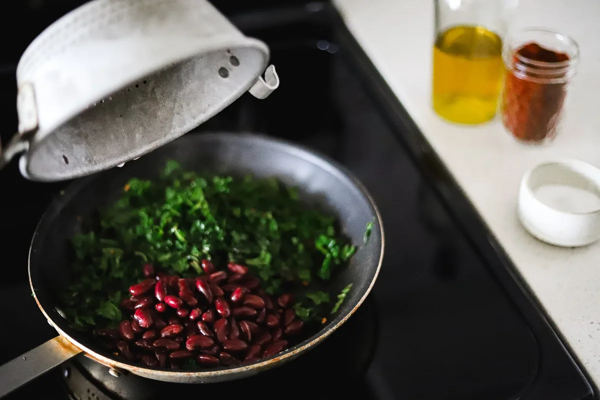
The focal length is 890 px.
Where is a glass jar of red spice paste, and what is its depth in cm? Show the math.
Position in the image: (536, 83)
Opposite edges: (526, 141), (545, 30)
Size in the image = sqrt((545 - 526)**2 + (141 - 30)**2) = 113 px
Actual size ~ 9.8 cm
Depth = focal length * actual size / size in the image = 890 * 9.8 / 113 = 77.2 cm
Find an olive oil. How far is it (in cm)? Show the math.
Position in the image: (467, 74)
Opposite edges: (465, 123), (468, 26)
Size in the image = sqrt((468 - 465)**2 + (123 - 26)**2) = 97 px
Actual size ~ 8.7 cm
Depth = focal length * actual size / size in the image = 890 * 8.7 / 97 = 79.8 cm
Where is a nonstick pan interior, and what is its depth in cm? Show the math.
Position in the image: (212, 162)
Opposite edges: (39, 226), (368, 195)
Size in the image = sqrt((368 - 39)**2 + (226 - 195)**2) = 330 px
Actual size ~ 28.3 cm
Depth = focal length * actual size / size in the image = 890 * 28.3 / 330 = 76.3 cm
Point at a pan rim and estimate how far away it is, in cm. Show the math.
Position in the image: (263, 361)
Opposite edges: (68, 340), (375, 205)
Size in the image = sqrt((375 - 68)**2 + (340 - 205)**2) = 335 px
Actual size ~ 23.9 cm
Depth = focal length * actual size / size in the image = 890 * 23.9 / 335 = 63.5 cm
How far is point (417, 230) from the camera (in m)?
0.767
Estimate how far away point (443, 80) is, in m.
0.816
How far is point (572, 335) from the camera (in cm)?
66.8
